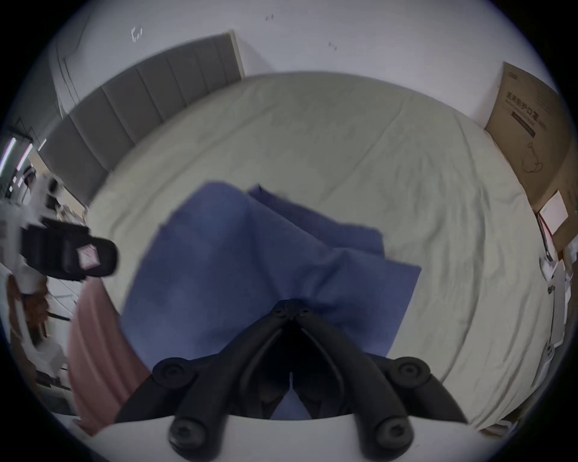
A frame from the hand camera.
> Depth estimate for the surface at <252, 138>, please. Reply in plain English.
I'd say 27.4 cm.
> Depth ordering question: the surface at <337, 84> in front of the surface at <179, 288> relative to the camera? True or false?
False
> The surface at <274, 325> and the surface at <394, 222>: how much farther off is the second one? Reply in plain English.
Approximately 8.6 cm.
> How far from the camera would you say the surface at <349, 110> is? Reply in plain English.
30.8 cm or so.
